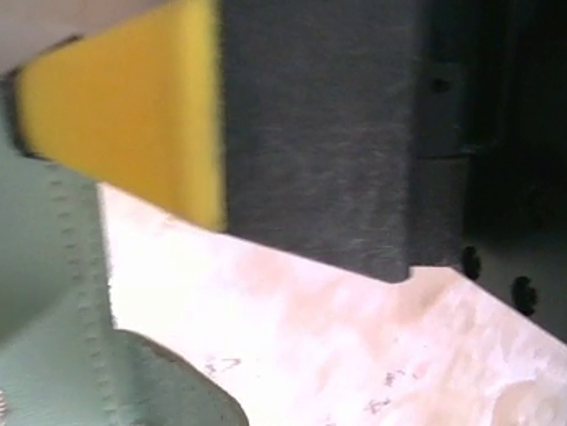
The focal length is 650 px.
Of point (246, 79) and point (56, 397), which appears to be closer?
point (246, 79)

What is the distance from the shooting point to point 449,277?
23.8 cm

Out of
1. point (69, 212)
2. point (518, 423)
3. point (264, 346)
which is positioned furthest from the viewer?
point (518, 423)

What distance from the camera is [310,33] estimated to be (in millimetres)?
93

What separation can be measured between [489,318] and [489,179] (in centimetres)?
16.7

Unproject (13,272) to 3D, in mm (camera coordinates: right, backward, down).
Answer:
(-53, -122, 12)

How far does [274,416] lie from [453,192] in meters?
0.105

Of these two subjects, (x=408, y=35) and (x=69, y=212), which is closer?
(x=408, y=35)

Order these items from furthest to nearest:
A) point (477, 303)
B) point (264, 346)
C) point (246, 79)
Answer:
point (477, 303), point (264, 346), point (246, 79)

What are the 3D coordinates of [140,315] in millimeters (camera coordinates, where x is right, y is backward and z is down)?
(-34, -149, 24)

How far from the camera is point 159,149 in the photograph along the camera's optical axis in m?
0.096

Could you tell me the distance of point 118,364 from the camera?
0.462 ft

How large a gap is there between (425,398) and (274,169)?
17.5cm

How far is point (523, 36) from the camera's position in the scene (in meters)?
0.106

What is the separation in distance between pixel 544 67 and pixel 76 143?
7.5 centimetres

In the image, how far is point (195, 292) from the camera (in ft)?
0.522

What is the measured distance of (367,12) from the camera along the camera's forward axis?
93 mm

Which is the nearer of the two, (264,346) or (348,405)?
(264,346)

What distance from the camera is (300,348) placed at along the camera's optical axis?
190 millimetres

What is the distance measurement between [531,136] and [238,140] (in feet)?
0.157

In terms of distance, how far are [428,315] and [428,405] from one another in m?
0.039

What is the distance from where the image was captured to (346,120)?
0.319ft

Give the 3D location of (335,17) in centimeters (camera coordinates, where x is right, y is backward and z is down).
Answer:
(0.7, -9.2, -2.8)
